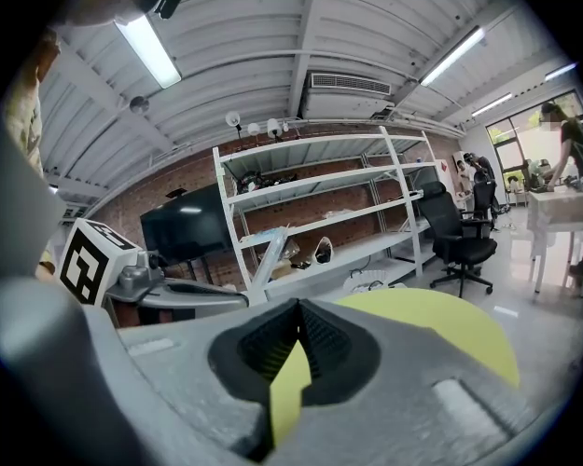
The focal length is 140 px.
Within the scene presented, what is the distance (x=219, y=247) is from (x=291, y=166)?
138.5 centimetres

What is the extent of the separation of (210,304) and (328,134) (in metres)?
2.569

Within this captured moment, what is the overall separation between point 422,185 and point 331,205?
1185 mm

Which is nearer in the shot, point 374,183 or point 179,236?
point 179,236

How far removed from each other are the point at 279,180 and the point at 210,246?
1.011 metres

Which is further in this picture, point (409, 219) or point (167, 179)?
point (167, 179)

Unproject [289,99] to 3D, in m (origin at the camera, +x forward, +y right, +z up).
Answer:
(1.592, -0.042, 1.951)

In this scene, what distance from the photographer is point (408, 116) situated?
1.727 metres

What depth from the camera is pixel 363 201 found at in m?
2.027

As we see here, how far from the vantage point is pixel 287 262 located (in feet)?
4.215

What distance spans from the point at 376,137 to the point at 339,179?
2.605 feet

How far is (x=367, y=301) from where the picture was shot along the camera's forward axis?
469 millimetres

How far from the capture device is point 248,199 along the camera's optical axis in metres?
1.314

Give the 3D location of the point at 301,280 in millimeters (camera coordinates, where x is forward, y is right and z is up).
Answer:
(1919, 141, -673)

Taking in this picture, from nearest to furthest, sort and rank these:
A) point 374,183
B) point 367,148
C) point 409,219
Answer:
point 409,219 → point 367,148 → point 374,183

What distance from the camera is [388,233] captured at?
71.80 inches

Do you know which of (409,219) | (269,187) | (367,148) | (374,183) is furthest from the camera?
(374,183)

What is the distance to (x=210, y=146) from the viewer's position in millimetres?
1760

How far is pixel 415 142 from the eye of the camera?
60.57 inches

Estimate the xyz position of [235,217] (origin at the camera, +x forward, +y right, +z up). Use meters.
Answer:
(1.825, -0.751, 0.205)

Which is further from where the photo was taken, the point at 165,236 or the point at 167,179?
the point at 167,179

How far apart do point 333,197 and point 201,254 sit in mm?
1861

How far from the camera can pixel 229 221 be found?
1.209m
